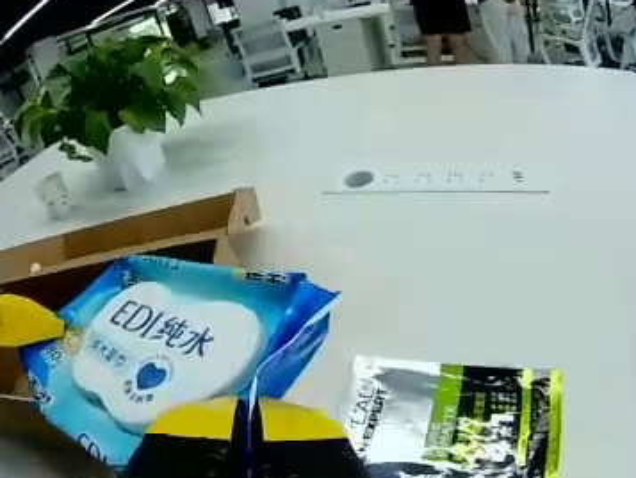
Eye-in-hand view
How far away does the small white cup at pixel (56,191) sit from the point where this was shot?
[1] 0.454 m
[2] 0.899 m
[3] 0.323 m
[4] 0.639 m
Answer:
4
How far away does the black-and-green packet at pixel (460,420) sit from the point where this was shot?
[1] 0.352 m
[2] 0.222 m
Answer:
2
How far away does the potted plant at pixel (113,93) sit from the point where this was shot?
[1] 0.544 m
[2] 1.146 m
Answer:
1
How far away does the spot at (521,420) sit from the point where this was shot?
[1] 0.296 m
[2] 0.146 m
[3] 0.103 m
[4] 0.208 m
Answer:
4
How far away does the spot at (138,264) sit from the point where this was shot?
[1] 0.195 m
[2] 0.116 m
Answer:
1
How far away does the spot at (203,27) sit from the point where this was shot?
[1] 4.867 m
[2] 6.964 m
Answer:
1
